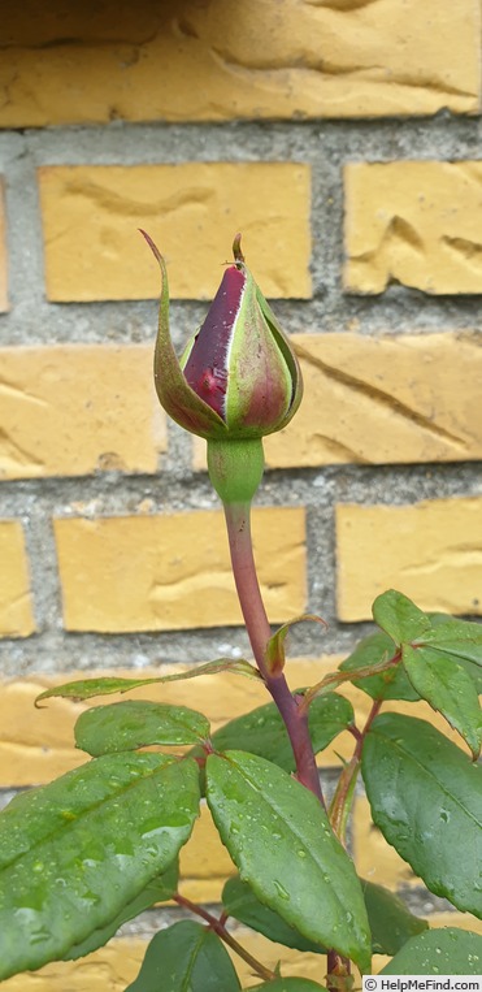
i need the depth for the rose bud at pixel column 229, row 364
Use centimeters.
approx. 32 cm
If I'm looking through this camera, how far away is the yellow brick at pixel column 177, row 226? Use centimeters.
approx. 50 cm
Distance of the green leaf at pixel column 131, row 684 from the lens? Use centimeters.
approx. 34 cm
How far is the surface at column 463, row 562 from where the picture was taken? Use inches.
approx. 21 in
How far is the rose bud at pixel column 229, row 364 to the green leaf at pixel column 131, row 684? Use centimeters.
approx. 8 cm
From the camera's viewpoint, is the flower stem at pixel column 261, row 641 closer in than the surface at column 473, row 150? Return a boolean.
true
